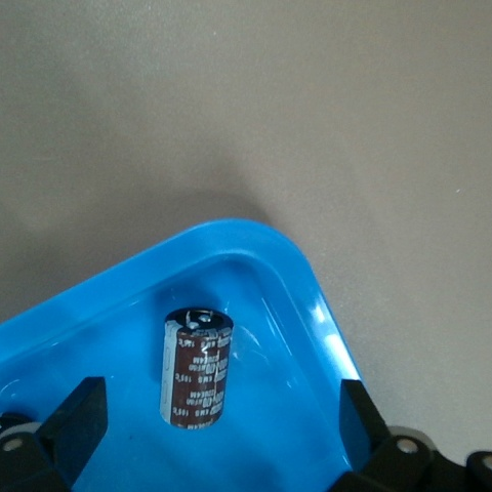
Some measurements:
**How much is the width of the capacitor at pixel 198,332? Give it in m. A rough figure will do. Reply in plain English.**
Edge to edge, the capacitor at pixel 198,332 spans 0.03 m.

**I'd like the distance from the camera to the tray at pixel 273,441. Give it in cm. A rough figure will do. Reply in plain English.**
The tray at pixel 273,441 lies at roughly 21 cm from the camera.

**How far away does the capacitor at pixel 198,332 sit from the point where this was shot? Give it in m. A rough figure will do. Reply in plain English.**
Along the camera's viewing axis, the capacitor at pixel 198,332 is 0.16 m out.

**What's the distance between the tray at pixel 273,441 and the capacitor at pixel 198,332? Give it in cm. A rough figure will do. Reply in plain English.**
A straight line from the tray at pixel 273,441 to the capacitor at pixel 198,332 would be 9 cm long.

